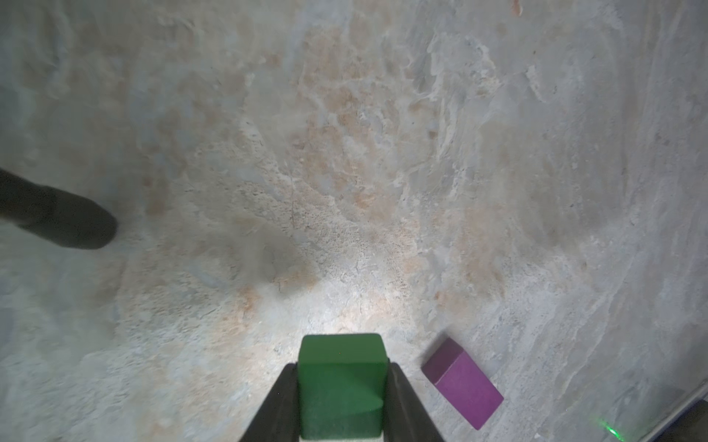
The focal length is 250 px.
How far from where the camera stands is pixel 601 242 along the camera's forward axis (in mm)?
192

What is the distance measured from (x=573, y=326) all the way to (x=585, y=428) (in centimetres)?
11.1

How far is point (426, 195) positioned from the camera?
143mm

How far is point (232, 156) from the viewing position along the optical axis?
0.112m

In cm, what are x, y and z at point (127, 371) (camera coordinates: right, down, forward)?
(-10.0, 6.1, 11.4)

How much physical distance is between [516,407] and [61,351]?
286 mm

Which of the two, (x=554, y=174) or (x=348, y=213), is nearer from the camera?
(x=348, y=213)

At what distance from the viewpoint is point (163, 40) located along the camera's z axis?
98 millimetres

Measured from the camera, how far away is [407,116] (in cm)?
13.2

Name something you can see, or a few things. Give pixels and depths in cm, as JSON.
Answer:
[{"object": "green block", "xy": [341, 390], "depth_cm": 7.9}]

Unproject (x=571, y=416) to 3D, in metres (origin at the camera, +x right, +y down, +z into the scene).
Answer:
(0.202, 0.153, 0.219)

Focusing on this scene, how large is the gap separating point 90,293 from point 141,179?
1.99 inches

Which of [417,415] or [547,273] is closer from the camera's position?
[417,415]

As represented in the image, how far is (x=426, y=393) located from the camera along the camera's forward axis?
166 mm

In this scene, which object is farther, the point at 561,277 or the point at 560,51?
the point at 561,277

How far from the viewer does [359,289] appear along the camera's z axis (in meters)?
0.140

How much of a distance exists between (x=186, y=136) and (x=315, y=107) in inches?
2.27

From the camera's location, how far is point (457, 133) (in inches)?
5.59
